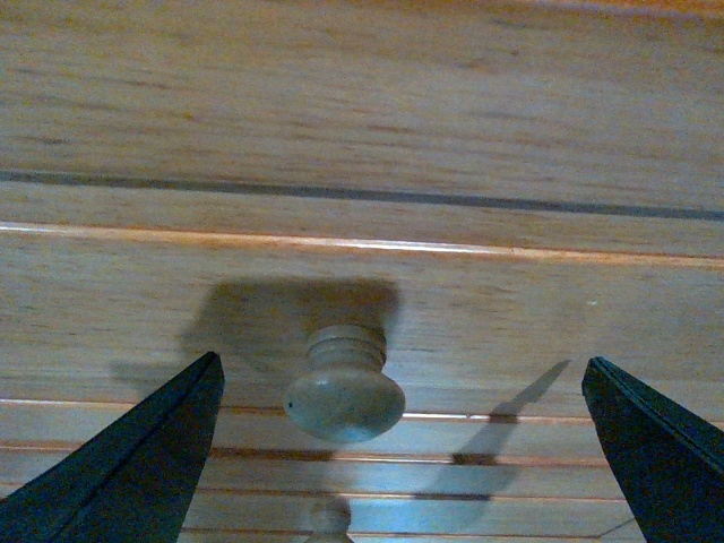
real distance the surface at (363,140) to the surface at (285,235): 0.02 m.
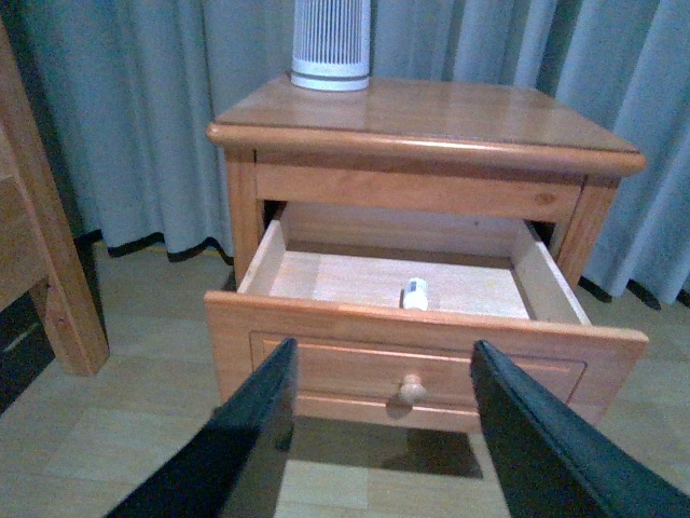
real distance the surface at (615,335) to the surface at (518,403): 0.33 m.
